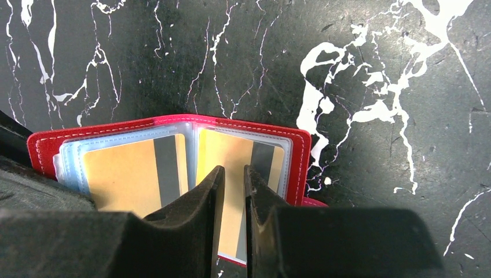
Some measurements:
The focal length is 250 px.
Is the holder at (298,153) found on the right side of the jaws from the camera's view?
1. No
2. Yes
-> 2
